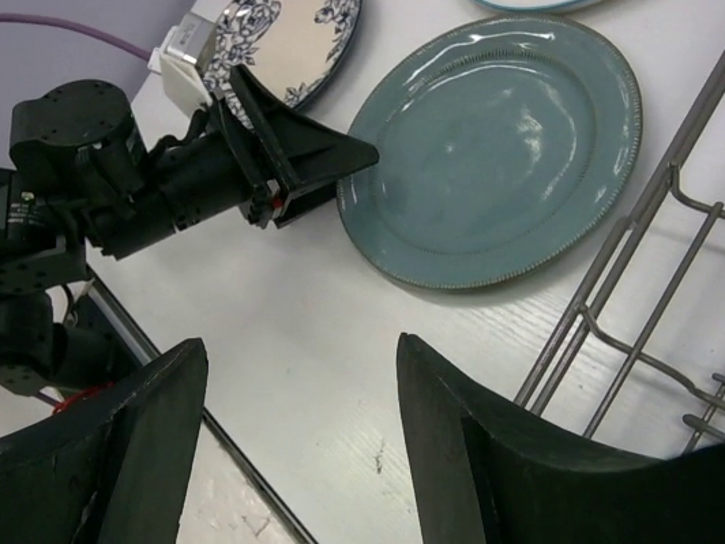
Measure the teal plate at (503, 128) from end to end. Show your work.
Physical size ≈ 21.8 cm
Edge pixels: (353, 242), (624, 61)
Size in the image = sqrt((624 - 353)^2 + (242 - 61)^2) = 326 px
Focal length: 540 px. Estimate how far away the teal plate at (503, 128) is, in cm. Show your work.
Depth = focal length * physical size / size in the image = 540 * 21.8 / 326 = 36.1 cm
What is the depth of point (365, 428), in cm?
38.2
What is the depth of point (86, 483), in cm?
7.4
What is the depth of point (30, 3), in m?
0.619
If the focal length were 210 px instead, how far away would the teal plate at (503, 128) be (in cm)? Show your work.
Depth = focal length * physical size / size in the image = 210 * 21.8 / 326 = 14.0 cm
